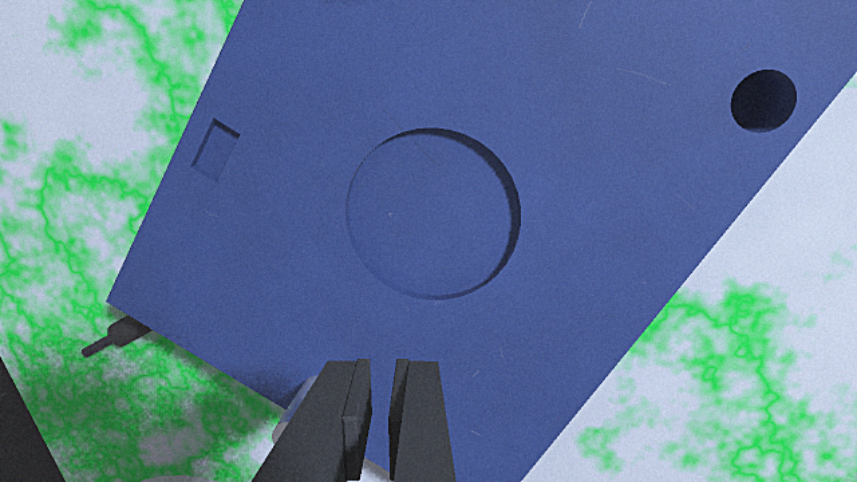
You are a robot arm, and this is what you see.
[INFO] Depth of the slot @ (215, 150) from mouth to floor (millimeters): 3
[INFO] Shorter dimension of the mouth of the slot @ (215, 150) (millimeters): 9
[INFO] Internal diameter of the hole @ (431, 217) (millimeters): 53
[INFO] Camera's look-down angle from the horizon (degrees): 73
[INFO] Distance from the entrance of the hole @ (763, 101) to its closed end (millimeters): 23
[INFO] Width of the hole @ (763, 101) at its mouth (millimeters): 17
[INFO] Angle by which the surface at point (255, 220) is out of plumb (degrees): 90
